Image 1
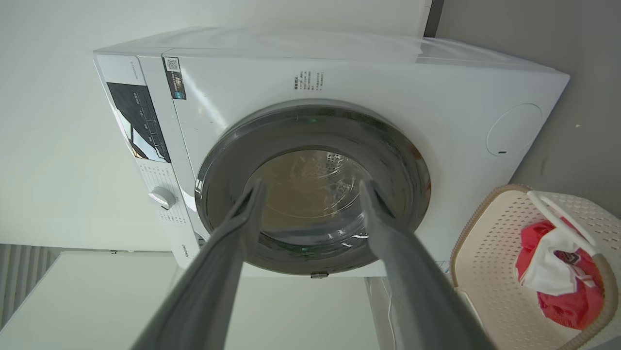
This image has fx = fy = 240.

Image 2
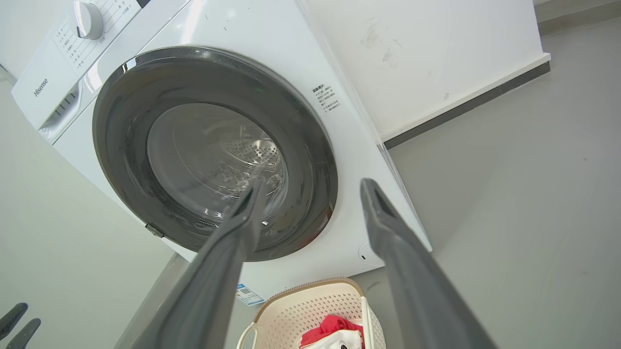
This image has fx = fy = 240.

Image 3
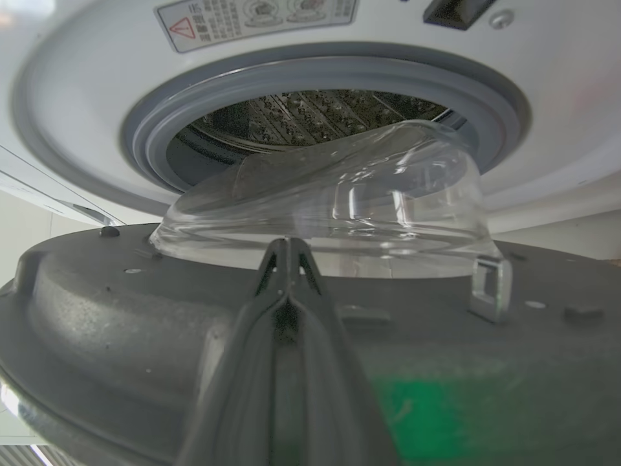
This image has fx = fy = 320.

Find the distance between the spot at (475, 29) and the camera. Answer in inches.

5.6in.

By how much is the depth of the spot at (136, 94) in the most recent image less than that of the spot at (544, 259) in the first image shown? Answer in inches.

8.7in.

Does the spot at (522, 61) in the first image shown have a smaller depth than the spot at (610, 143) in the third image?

No.

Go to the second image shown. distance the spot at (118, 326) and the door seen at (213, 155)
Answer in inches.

43.4in.

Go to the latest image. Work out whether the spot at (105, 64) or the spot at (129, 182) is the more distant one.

The spot at (129, 182).

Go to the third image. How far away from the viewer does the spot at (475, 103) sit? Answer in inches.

7.9in.

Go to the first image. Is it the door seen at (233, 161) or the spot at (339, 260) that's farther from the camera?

The spot at (339, 260).

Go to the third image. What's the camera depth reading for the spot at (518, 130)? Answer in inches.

9.2in.

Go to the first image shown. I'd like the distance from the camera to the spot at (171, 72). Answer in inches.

14.8in.

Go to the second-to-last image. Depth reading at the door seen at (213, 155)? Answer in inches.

21.4in.

